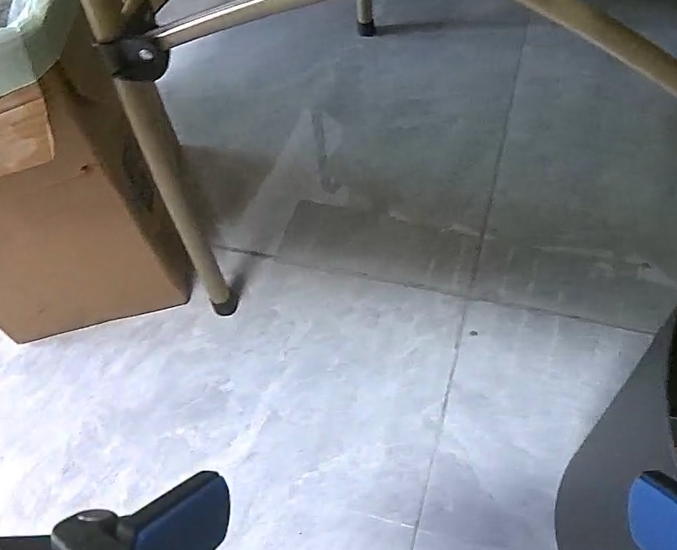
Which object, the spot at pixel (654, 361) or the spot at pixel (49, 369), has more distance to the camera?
Looks like the spot at pixel (49, 369).
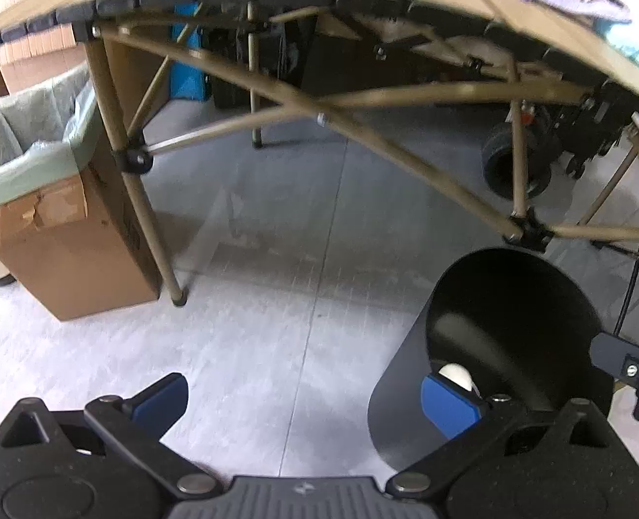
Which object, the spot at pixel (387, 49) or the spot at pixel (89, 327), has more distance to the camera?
Looks like the spot at pixel (387, 49).
